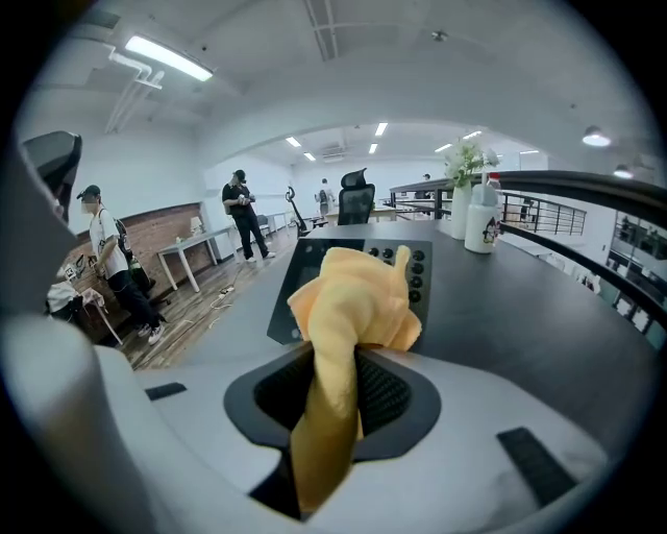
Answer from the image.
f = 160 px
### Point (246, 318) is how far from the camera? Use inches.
~9.1 in

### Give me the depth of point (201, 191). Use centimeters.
~247.0 cm

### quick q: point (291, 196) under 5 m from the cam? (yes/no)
Yes

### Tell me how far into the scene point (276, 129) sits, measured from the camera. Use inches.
~80.9 in

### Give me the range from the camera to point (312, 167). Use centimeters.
~536.3 cm

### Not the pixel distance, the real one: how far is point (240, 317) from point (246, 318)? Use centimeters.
~1.4 cm

